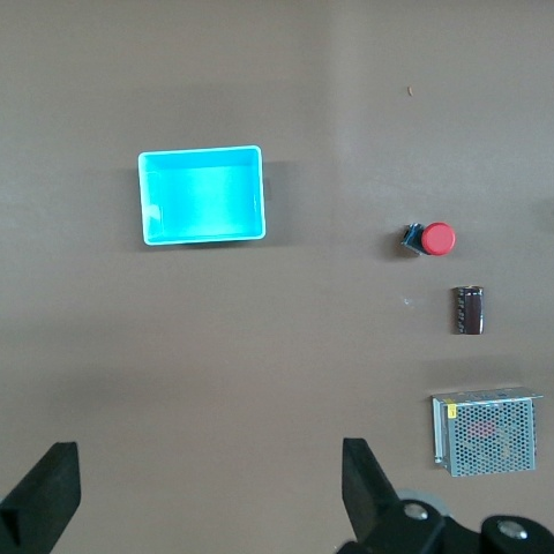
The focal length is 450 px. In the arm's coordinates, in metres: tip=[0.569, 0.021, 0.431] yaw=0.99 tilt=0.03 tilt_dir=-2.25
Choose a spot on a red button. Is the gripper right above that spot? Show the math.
Red button: at (433, 240)
Where the gripper would land: (244, 300)
Offset right in the picture ≈ 0.222 m
Offset up in the picture ≈ 0.075 m
Picture right, in the arm's axes = (cos(yaw), sin(yaw)) = (cos(0.99), sin(0.99)) = (0.549, 0.836)
Picture up, in the arm's axes = (-sin(yaw), cos(yaw)) = (-0.836, 0.549)
Move = offset right × picture right + offset up × picture up = 0.222 × (0.549, 0.836) + 0.075 × (-0.836, 0.549) = (0.059, 0.227) m
Target = tip + move = (0.569, 0.021) + (0.059, 0.227) = (0.628, 0.248) m
Distance to move = √(0.059² + 0.227²) = 0.235 m
Lined up (within 0.02 m)? 0.235 ≥ 0.02, so no
